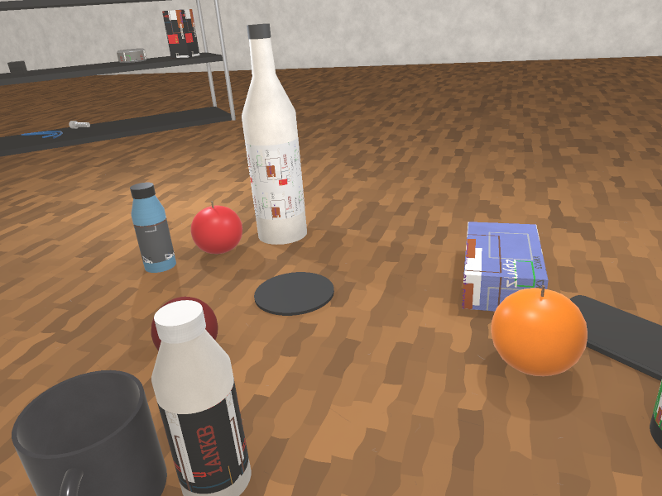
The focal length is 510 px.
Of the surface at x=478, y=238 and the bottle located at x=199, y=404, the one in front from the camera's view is the bottle located at x=199, y=404.
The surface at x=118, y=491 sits 34 cm from the camera.
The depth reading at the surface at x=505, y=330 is 45 cm.
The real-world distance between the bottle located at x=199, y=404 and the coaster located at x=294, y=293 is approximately 30 cm.
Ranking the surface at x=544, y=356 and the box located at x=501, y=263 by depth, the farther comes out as the box located at x=501, y=263.
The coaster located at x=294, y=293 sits 62 cm from the camera.
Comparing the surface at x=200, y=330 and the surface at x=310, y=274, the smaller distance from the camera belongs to the surface at x=200, y=330.
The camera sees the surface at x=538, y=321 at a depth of 43 cm.
